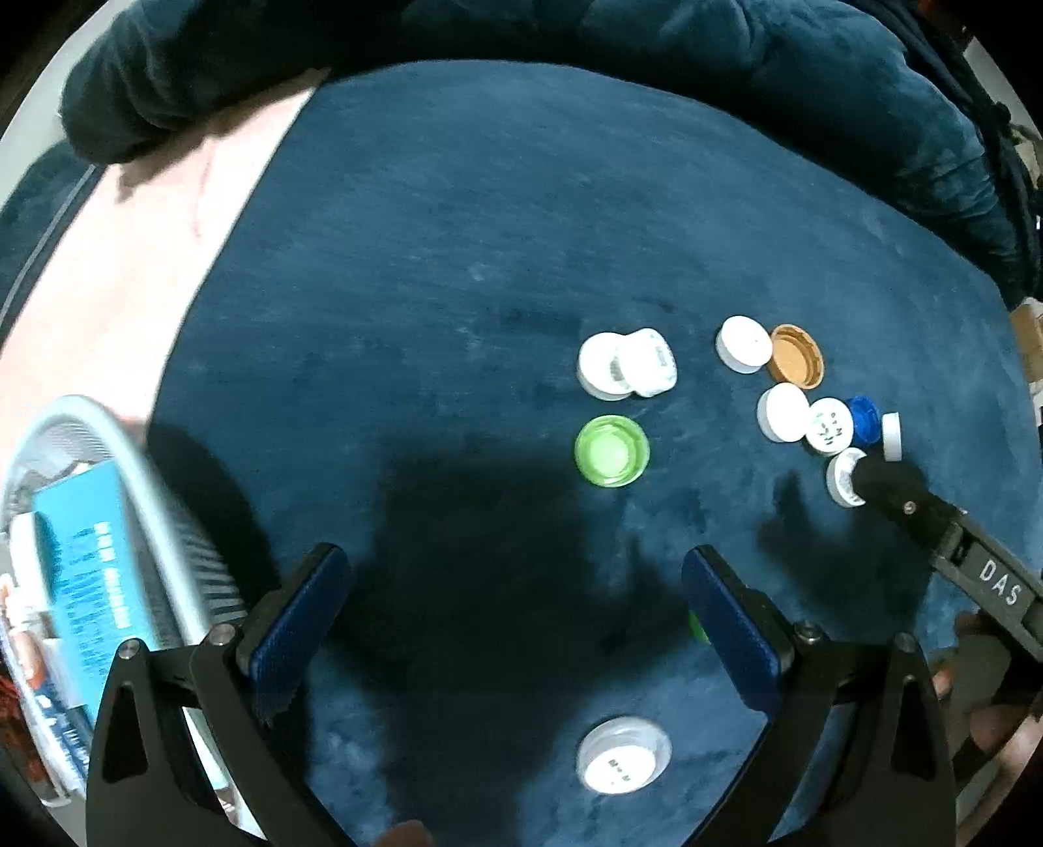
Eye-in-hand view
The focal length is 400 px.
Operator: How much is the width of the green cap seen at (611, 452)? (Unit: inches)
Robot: roughly 1.3 inches
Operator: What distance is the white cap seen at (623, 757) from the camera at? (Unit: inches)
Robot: roughly 4.7 inches
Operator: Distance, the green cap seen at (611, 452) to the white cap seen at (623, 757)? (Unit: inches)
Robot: roughly 5.1 inches
